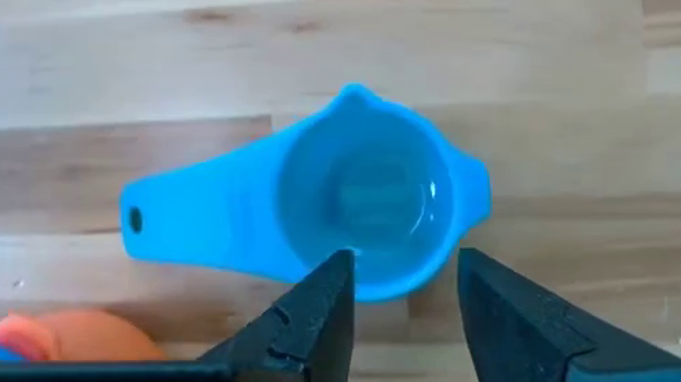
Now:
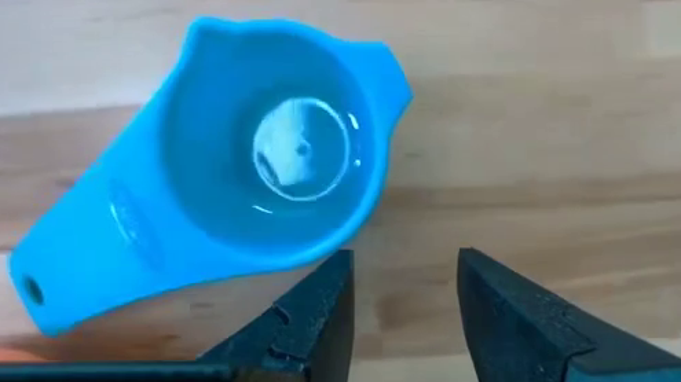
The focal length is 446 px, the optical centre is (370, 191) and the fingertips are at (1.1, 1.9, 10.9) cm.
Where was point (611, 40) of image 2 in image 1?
[617, 79]
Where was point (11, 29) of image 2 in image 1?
[124, 55]
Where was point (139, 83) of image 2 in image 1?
[223, 102]
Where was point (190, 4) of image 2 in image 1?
[266, 41]
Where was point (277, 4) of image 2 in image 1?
[335, 42]
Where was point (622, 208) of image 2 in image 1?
[626, 222]
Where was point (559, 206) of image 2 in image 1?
[569, 218]
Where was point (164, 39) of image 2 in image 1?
[244, 68]
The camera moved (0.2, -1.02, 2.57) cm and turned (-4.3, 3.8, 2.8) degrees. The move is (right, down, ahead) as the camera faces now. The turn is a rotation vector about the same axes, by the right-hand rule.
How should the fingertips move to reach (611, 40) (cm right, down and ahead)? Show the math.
Same point in image 1: (617, 79)
Lens distortion: small
With the camera's turn undone = (617, 79) rotated by (4.3, -3.8, -2.8) degrees = (578, 36)
Disparity in x = 578 − 611 = -33 px
Pixels from centre = 578 − 370 = 208 px
Depth = (focal length × move right − pixels from centre × move ahead) / disparity = (446 × 0.2 − 208 × 2.57) / (-33) = (89.2 − 534.56) / (-33) = -445.36 / (-33) = 13.5 cm
Right of the camera = (x − centre x) × depth / focal length = (611 − 370) × 13.5 / 446 = 7.3 cm
Down from the camera = (y − centre y) × depth / focal length = (40 − 191) × 13.5 / 446 = -4.6 cm
Offset = (right, down, depth) − fingertips = (7.3, -4.6, 13.5) − (1.1, 1.9, 10.9) = (6.2, -6.5, 2.6) cm
Would closing now pinch that exact spot? no
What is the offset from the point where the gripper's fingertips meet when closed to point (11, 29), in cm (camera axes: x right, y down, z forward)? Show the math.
Same point in image 1: (124, 55)
Lens distortion: small
With the camera's turn undone = (124, 55) rotated by (4.3, -3.8, -2.8) degrees = (69, 25)
Disparity in x = 69 − 11 = 58 px
Pixels from centre = 69 − 370 = -301 px
Depth = (focal length × move right − pixels from centre × move ahead) / disparity = (446 × 0.2 − (-301) × 2.57) / 58 = (89.2 − (-773.57)) / 58 = 862.77 / 58 = 14.9 cm
Right of the camera ≈ -12.2 cm
Down from the camera ≈ -5.5 cm
Offset = (right, down, depth) − fingertips = (-12.2, -5.5, 14.9) − (1.1, 1.9, 10.9) = (-13.3, -7.4, 4.0) cm
Would closing now pinch that exact spot? no
